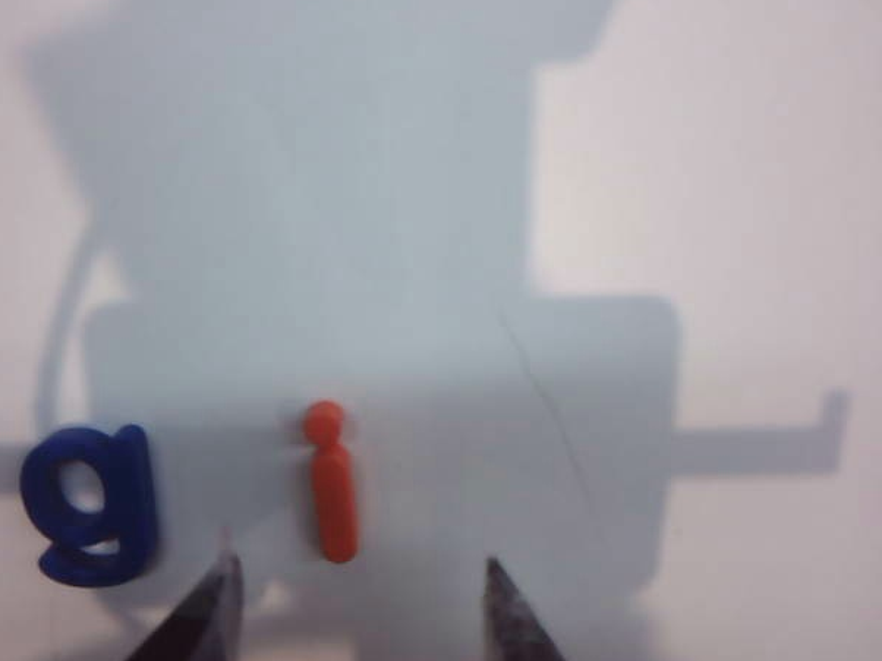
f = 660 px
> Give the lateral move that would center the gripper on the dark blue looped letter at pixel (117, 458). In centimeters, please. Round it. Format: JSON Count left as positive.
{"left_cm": 5}
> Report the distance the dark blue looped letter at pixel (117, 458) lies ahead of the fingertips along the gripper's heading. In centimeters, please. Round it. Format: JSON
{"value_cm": 3}
